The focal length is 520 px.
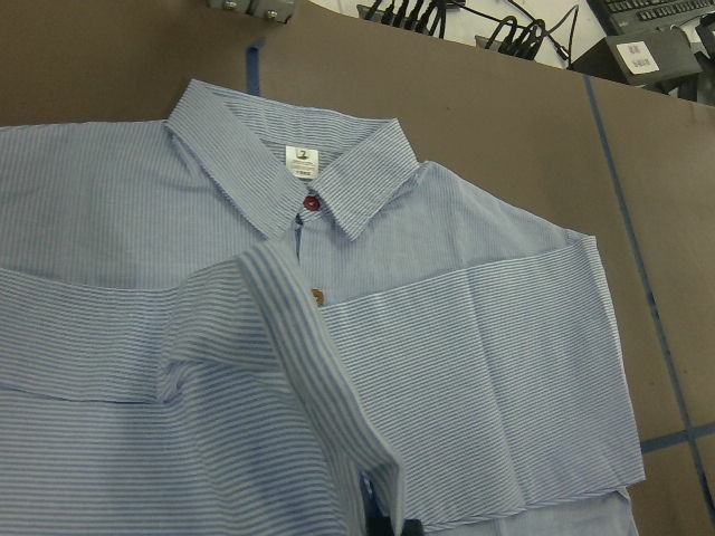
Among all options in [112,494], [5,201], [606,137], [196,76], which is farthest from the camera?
[606,137]

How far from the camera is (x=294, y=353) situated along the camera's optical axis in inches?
6.63

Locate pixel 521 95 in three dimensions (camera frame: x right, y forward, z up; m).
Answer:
(0.167, 0.534, 0.180)

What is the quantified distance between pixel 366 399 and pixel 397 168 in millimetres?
182

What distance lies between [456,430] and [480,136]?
0.270 metres

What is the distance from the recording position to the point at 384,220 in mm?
400

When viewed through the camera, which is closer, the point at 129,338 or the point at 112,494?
the point at 112,494

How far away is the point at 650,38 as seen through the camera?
789 millimetres

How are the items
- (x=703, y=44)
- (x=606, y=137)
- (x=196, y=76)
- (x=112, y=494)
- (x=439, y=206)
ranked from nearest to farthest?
(x=112, y=494) → (x=196, y=76) → (x=439, y=206) → (x=606, y=137) → (x=703, y=44)

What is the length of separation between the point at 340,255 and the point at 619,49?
60.4 cm

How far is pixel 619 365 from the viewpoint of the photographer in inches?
17.26

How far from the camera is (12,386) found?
0.842 ft

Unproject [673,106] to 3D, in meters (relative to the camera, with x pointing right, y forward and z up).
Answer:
(0.410, 0.674, 0.214)

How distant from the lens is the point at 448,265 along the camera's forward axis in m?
0.417

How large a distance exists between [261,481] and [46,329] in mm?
138

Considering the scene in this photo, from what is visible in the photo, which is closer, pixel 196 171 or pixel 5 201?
pixel 5 201

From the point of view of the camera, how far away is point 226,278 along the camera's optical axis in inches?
9.88

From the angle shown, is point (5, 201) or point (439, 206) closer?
point (5, 201)

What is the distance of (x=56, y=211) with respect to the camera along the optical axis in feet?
0.973

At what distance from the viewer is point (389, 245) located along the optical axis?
0.396 metres

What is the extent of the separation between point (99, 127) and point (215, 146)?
0.070 m

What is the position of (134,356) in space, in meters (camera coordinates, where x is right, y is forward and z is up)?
(-0.124, 0.288, -0.048)

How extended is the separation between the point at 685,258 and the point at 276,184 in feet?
1.555
